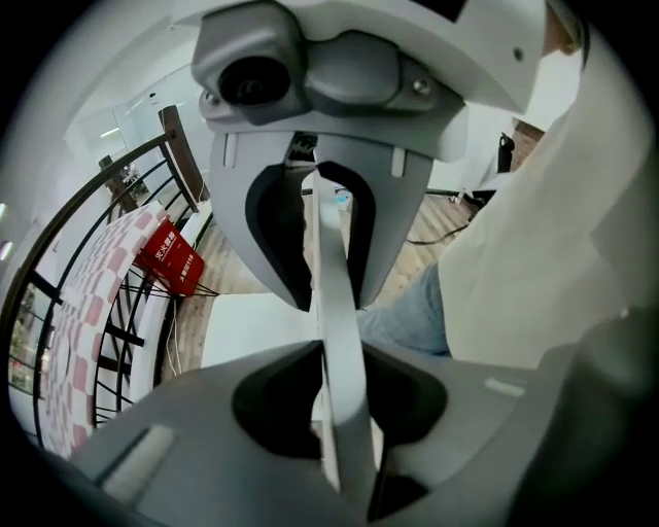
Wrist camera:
| the surface at (x=371, y=128) or the surface at (x=212, y=226) farther away | the surface at (x=212, y=226) |
| the surface at (x=423, y=186) depth estimate | 66 mm |
| farther of the surface at (x=327, y=139) and the surface at (x=404, y=256) | the surface at (x=404, y=256) |
| more remote of the surface at (x=375, y=248) and the surface at (x=202, y=218) | the surface at (x=202, y=218) |
| real distance the surface at (x=375, y=248) to the surface at (x=212, y=226) | 1783 mm |
| the surface at (x=327, y=139) to the surface at (x=202, y=218) dist | 1836 mm |
| the surface at (x=371, y=128) distance from the surface at (x=423, y=186) | 37 mm |
